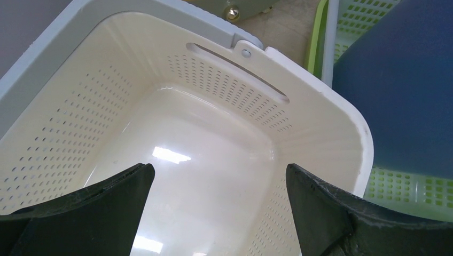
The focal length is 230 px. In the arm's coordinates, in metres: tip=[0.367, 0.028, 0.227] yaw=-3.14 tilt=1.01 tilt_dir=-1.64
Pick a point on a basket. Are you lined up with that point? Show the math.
Basket: pixel (148, 85)
Where the gripper would land if it went straight down: (208, 168)
Error right in the picture ~ -0.093 m
Error up in the picture ~ 0.123 m
Picture right, in the arm's axes = (cos(yaw), sin(yaw)) = (cos(-3.14), sin(-3.14)) = (-1.000, -0.002)
Picture up, in the arm's axes = (-sin(yaw), cos(yaw)) = (0.002, -1.000)
Move = error right * picture right + error up * picture up = -0.093 * (-1.000, -0.002) + 0.123 * (0.002, -1.000) = (0.093, -0.123) m
Goal = tip + move = (0.367, 0.028) + (0.093, -0.123) = (0.460, -0.095) m
Distance to move = sqrt(0.093**2 + (-0.123)**2) = 0.154 m
Lined up (within 0.02 m)? 0.154 >= 0.02, so no
